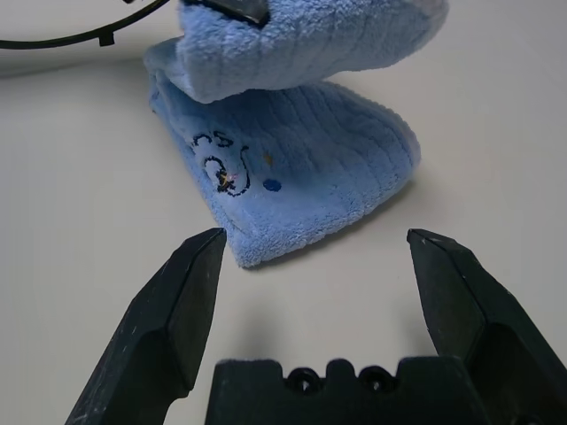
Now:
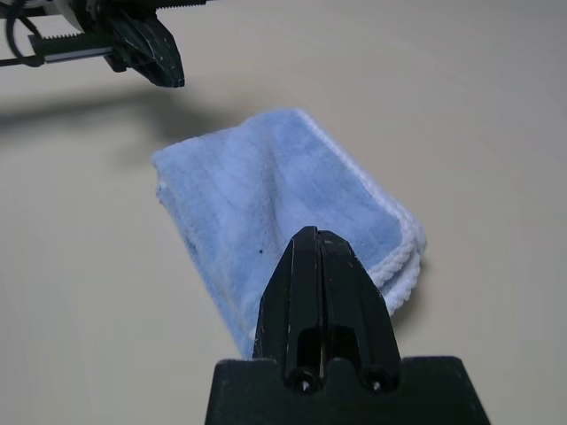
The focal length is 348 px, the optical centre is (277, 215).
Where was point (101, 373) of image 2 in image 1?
[81, 249]
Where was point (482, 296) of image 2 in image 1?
[447, 205]
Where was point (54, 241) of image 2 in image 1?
[31, 135]
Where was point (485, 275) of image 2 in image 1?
[452, 188]
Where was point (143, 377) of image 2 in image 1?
[121, 255]
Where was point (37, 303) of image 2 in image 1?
[16, 188]
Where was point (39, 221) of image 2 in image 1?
[15, 116]
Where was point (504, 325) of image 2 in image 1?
[464, 229]
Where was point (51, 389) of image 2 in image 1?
[33, 260]
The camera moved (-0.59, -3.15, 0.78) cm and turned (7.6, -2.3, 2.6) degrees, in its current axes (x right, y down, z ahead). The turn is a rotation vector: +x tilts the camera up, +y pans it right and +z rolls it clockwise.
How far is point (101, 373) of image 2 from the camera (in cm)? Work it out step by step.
Match in image 1: (81, 249)
Lens distortion: small
With the camera's turn undone = (81, 249) rotated by (-7.6, 2.3, -2.6) degrees = (97, 304)
Disparity in y = 304 - 373 = -69 px
Pixels from centre = 304 - 215 = 89 px
Depth = (focal length * move down - pixels from centre * move ahead) / disparity = (348 * (-3.15) - 89 * 0.78) / (-69) = (-1096.2 - 69.42) / (-69) = -1165.62 / (-69) = 16.9 cm
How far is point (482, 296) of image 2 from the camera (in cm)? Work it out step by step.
Match in image 1: (447, 205)
Lens distortion: small
With the camera's turn undone = (447, 205) rotated by (-7.6, 2.3, -2.6) degrees = (466, 243)
Disparity in y = 243 - 296 = -53 px
Pixels from centre = 243 - 215 = 28 px
Depth = (focal length * move down - pixels from centre * move ahead) / disparity = (348 * (-3.15) - 28 * 0.78) / (-53) = (-1096.2 - 21.84) / (-53) = -1118.04 / (-53) = 21.1 cm
